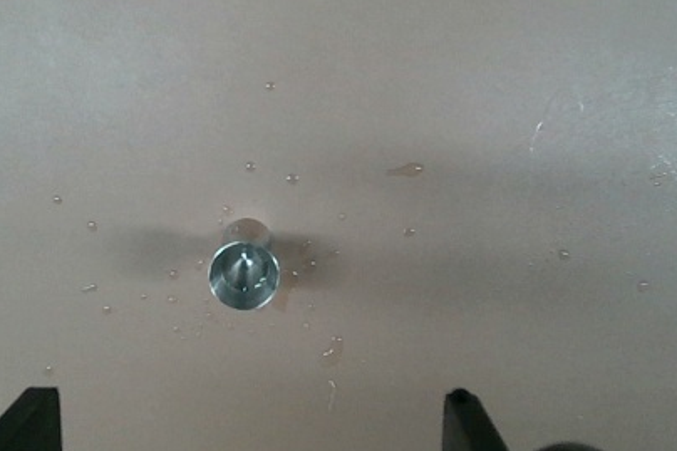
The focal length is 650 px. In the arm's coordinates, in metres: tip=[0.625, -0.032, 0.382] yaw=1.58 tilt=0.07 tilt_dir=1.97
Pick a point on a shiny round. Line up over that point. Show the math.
Shiny round: pixel (252, 277)
Going straight down, the gripper lands at: (253, 243)
Offset right in the picture ≈ -0.001 m
Offset up in the picture ≈ -0.024 m
Picture right, in the arm's axes = (cos(yaw), sin(yaw)) = (cos(1.58), sin(1.58)) = (-0.009, 1.000)
Picture up, in the arm's axes = (-sin(yaw), cos(yaw)) = (-1.000, -0.009)
Move = offset right · picture right + offset up · picture up = -0.001 · (-0.009, 1.000) + (-0.024) · (-1.000, -0.009) = (0.024, -0.001) m
Target = tip + move = (0.625, -0.032) + (0.024, -0.001) = (0.649, -0.033) m
Length of the move = √(0.024² + (-0.001)²) = 0.024 m
Lined up before moving (within 0.02 m)? 0.024 ≥ 0.02, so no
